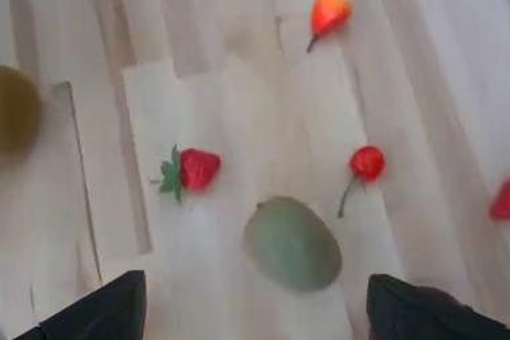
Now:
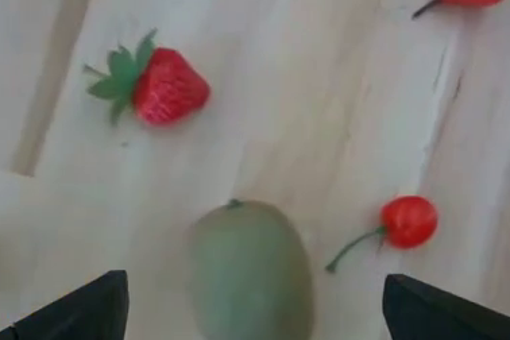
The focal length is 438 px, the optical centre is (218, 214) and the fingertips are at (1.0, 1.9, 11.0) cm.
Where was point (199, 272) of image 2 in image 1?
[260, 250]
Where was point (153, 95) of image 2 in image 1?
[191, 175]
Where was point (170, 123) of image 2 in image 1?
[208, 184]
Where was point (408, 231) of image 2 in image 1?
[370, 168]
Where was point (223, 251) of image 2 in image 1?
[266, 232]
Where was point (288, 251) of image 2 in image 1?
[299, 214]
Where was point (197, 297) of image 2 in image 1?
[266, 263]
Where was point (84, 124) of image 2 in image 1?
[165, 211]
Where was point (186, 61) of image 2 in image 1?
[199, 150]
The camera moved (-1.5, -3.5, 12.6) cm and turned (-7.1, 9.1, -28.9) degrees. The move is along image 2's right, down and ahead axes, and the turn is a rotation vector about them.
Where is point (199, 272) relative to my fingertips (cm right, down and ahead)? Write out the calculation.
In image 1: (260, 250)
Lens distortion: small
With the camera's turn undone = (260, 250) rotated by (7.1, -9.1, 28.9) degrees = (184, 196)
Disparity in y = 196 − 272 = -76 px
Pixels from centre = 196 − 214 = -18 px
Depth = (focal length × move down − pixels from centre × move ahead) / disparity = (438 × (-3.5) − (-18) × 12.6) / (-76) = (-1533 − (-226.8)) / (-76) = -1306.2 / (-76) = 17.2 cm
Right of the camera = (x − centre x) × depth / focal length = (199 − 218) × 17.2 / 438 = -0.7 cm
Down from the camera = (y − centre y) × depth / focal length = (272 − 214) × 17.2 / 438 = 2.3 cm
From the fingertips = (right, down, depth) − fingertips = (-0.7, 2.3, 17.2) − (1.0, 1.9, 11.0) = (-1.7, 0.4, 6.2) cm
Would closing now pinch that exact spot? no
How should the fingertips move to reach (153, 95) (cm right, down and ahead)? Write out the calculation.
In image 1: (191, 175)
Lens distortion: small
With the camera's turn undone = (191, 175) rotated by (7.1, -9.1, 28.9) degrees = (159, 94)
Disparity in x = 159 − 153 = 6 px, too small to triangulate
Depth by eye ≈ 17.6 cm
Right of the camera = (x − centre x) × depth / focal length = (153 − 218) × 17.6 / 438 = -2.6 cm
Down from the camera = (y − centre y) × depth / focal length = (95 − 214) × 17.6 / 438 = -4.8 cm
From the fingertips = (right, down, depth) − fingertips = (-2.6, -4.8, 17.6) − (1.0, 1.9, 11.0) = (-3.6, -6.7, 6.6) cm
Would closing now pinch that exact spot? no
